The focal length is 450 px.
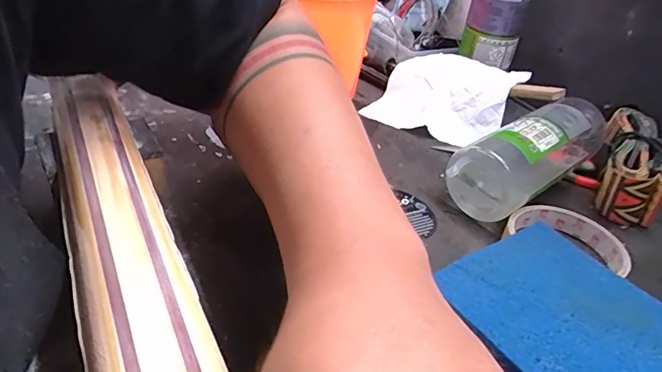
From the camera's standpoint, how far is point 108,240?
0.222 metres

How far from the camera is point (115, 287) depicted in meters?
0.203

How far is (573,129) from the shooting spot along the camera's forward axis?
14.56 inches

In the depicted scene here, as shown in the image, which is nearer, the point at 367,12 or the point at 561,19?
the point at 367,12

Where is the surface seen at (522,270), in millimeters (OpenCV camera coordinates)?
(105, 46, 249)

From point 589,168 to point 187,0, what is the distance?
15.61 inches

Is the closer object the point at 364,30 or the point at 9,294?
the point at 9,294

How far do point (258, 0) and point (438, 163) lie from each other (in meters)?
0.244

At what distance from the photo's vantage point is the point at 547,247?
264 mm

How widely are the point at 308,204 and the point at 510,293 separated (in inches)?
4.65

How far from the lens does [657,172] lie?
14.00 inches

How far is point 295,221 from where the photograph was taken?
0.673ft

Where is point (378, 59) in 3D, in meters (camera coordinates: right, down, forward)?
(0.064, -0.170, 0.610)

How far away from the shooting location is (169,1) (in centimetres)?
24.3

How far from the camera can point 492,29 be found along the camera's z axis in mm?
542

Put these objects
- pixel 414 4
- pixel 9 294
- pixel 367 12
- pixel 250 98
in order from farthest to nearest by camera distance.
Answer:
pixel 414 4 → pixel 367 12 → pixel 250 98 → pixel 9 294

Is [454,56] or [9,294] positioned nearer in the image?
[9,294]

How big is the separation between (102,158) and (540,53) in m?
0.518

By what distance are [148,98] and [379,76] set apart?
280 millimetres

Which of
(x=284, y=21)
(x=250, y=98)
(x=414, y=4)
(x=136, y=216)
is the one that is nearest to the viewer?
(x=136, y=216)

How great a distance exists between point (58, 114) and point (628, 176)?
42.5cm

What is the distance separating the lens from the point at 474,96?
0.478m

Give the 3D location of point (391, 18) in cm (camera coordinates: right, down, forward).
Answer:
(8.4, -23.1, 63.0)
